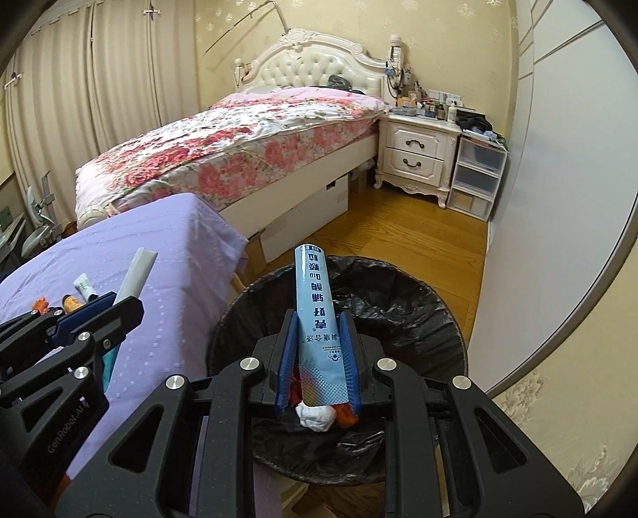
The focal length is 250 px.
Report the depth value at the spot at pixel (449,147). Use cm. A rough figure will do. Depth: 125 cm.
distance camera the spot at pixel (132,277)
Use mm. 116 mm, roughly.
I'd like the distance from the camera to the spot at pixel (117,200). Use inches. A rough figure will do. Around 18 in.
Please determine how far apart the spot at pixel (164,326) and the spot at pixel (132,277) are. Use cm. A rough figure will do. Estimated: 7 cm.
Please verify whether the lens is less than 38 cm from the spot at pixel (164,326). Yes
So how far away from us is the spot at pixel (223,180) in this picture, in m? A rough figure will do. 0.72 m from the camera.
